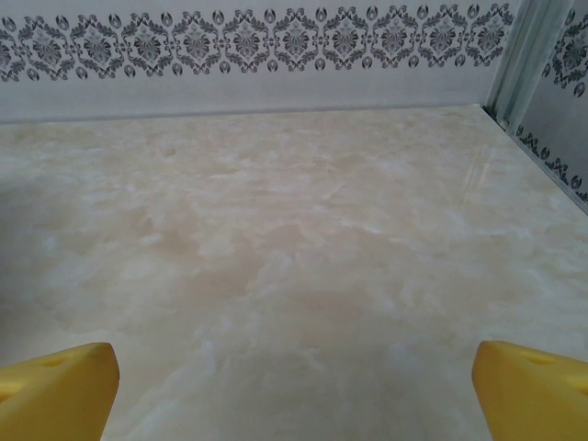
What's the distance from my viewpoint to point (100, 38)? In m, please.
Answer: 0.423
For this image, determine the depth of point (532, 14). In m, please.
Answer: 0.415
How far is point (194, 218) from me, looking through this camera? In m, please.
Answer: 0.304
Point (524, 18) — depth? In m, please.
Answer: 0.423
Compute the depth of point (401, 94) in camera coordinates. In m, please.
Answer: 0.482
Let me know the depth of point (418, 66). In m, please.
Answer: 0.462
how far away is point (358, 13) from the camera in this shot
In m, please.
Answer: 0.421
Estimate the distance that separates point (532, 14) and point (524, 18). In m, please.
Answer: 0.009
